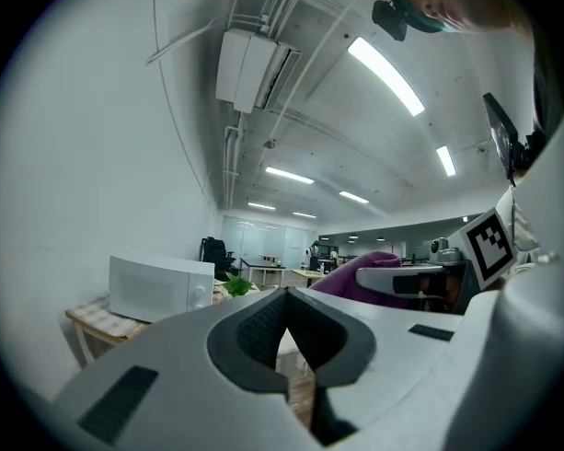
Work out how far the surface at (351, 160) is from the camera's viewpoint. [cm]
about 321.9 cm
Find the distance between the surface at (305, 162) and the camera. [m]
about 3.727 m
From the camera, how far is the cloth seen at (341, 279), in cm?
about 16.3 cm
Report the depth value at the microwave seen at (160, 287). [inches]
about 16.3 in
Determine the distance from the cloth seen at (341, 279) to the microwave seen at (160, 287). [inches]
about 24.6 in
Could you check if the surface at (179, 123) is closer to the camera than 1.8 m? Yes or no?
yes
